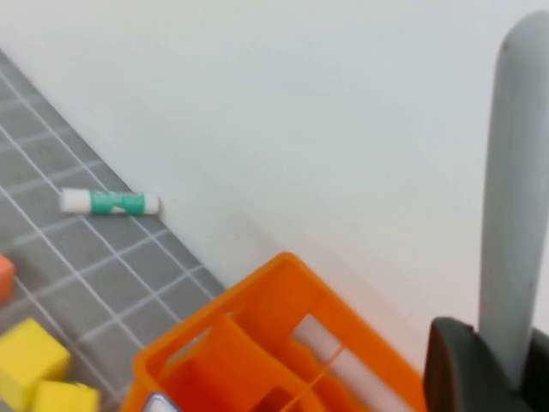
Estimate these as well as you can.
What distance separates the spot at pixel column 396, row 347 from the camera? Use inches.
15.1 in

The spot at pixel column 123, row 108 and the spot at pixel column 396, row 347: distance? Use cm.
30.8 cm

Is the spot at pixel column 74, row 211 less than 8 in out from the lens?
no

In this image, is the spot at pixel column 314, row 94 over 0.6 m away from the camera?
no

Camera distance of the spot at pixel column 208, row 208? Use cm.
45.4 cm

